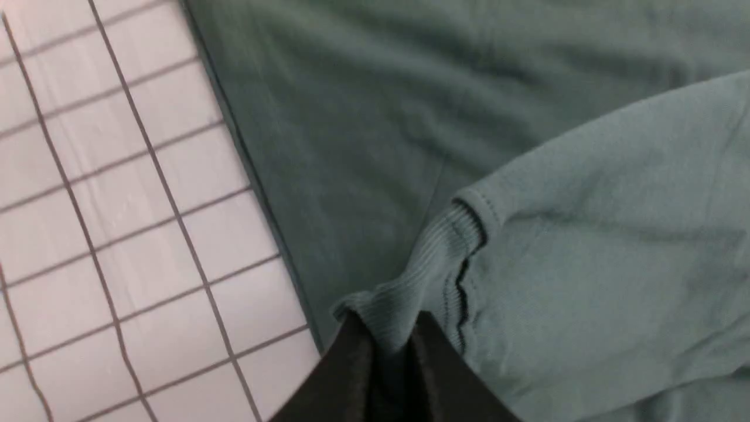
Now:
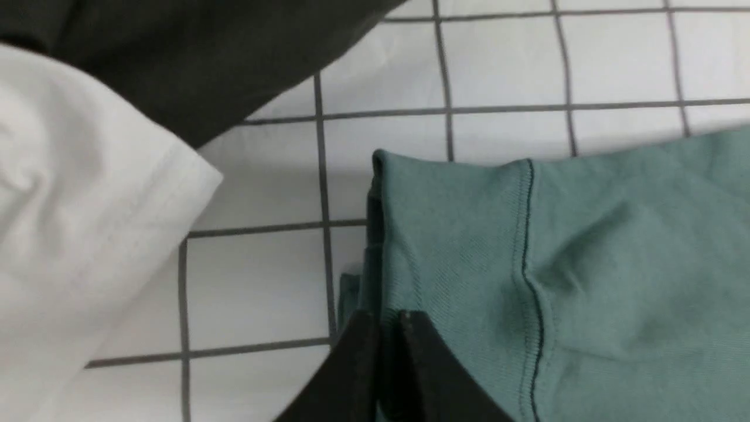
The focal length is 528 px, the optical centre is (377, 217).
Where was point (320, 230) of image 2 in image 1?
out of view
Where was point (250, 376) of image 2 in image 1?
out of view
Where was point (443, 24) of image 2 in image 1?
out of view
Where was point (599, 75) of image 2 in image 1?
out of view
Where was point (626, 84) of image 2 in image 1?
out of view
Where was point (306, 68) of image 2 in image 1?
out of view
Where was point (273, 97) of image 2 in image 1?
out of view
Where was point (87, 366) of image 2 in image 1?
out of view
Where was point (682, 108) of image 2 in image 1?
out of view
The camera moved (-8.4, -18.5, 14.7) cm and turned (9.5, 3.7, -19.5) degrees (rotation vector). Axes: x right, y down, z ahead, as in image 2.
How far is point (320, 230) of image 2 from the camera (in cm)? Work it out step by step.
Match in image 1: out of view, so can't triangulate
Estimated depth ≈ 17.9 cm
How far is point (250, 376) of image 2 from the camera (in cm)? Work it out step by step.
Match in image 1: out of view, so can't triangulate
Estimated depth ≈ 16.8 cm
